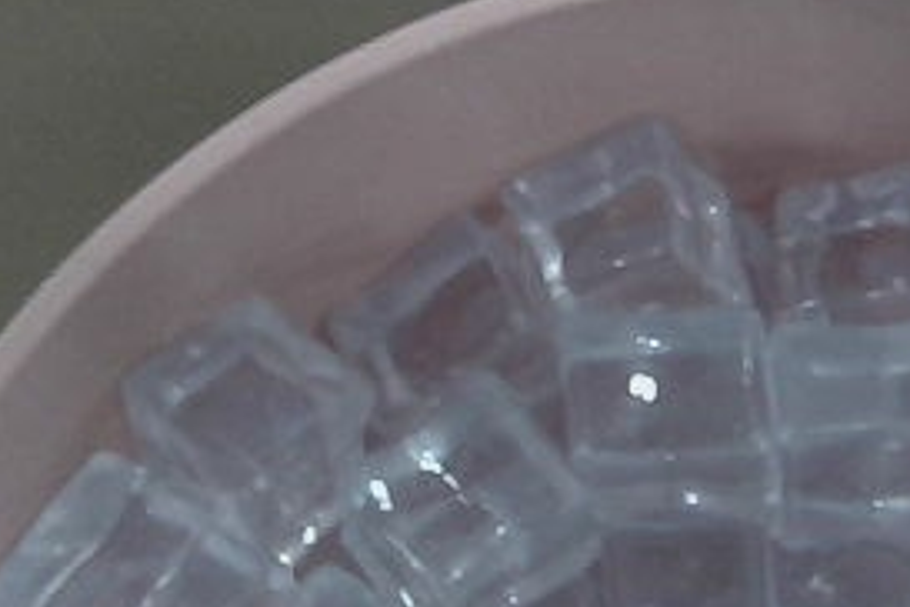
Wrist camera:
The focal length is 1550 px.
**Can you estimate how wide the ice at (241, 405) actually is, in mm? Tell me briefly.**
About 26 millimetres.

**How far is the ice at (241, 405) from where the picture was taken, in mm? Answer in a sentence.**
It's roughly 178 millimetres from the lens.

